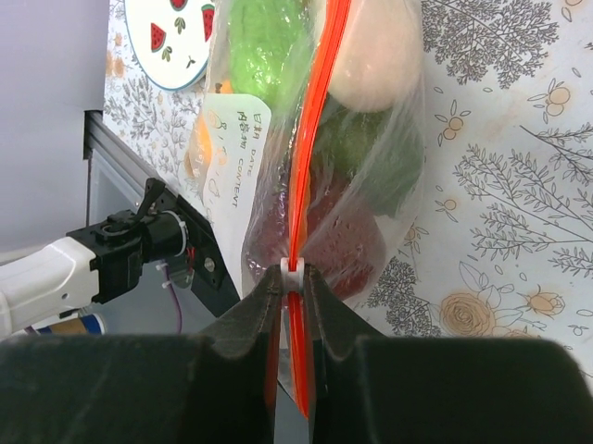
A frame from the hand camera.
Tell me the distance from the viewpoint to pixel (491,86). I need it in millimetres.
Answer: 239
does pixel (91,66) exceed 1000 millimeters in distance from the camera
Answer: No.
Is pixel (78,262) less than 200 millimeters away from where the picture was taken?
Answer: No.
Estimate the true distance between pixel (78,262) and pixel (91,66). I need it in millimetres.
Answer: 392
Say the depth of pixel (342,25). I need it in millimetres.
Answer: 126
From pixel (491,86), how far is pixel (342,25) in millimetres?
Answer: 161
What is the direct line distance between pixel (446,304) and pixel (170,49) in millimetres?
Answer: 417
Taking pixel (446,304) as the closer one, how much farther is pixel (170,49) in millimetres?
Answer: 150
